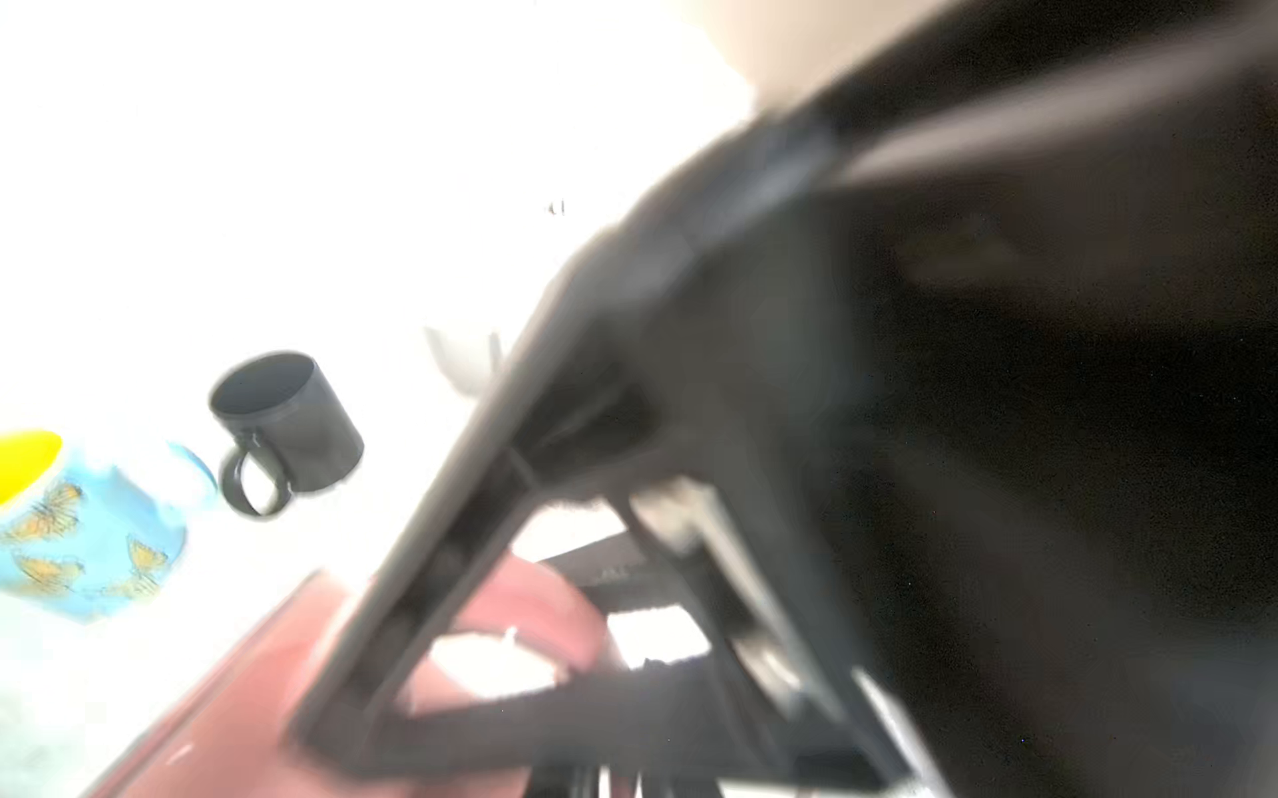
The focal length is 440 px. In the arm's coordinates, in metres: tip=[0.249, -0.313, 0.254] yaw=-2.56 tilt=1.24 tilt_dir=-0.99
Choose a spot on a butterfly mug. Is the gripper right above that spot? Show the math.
Butterfly mug: at (90, 536)
Spot straight below the gripper: below the picture
Error right in the picture ~ -0.355 m
Error up in the picture ~ 0.137 m
Picture right, in the arm's axes = (cos(yaw), sin(yaw)) = (cos(-2.56), sin(-2.56)) = (-0.836, -0.549)
Picture up, in the arm's axes = (-sin(yaw), cos(yaw)) = (0.549, -0.836)
Move = error right * picture right + error up * picture up = -0.355 * (-0.836, -0.549) + 0.137 * (0.549, -0.836) = (0.372, 0.080) m
Goal = tip + move = (0.249, -0.313) + (0.372, 0.080) = (0.621, -0.233) m
Distance to move = sqrt(0.372**2 + 0.080**2) = 0.381 m
Lined up (within 0.02 m)? 0.381 >= 0.02, so no
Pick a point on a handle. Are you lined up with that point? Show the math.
Handle: at (255, 447)
Spot straight below the gripper: below the picture
Error right in the picture ~ -0.279 m
Error up in the picture ~ 0.207 m
Picture right, in the arm's axes = (cos(yaw), sin(yaw)) = (cos(-2.56), sin(-2.56)) = (-0.836, -0.549)
Picture up, in the arm's axes = (-sin(yaw), cos(yaw)) = (0.549, -0.836)
Move = error right * picture right + error up * picture up = -0.279 * (-0.836, -0.549) + 0.207 * (0.549, -0.836) = (0.347, -0.020) m
Goal = tip + move = (0.249, -0.313) + (0.347, -0.020) = (0.596, -0.333) m
Distance to move = sqrt(0.347**2 + (-0.020)**2) = 0.348 m
Lined up (within 0.02 m)? 0.348 >= 0.02, so no
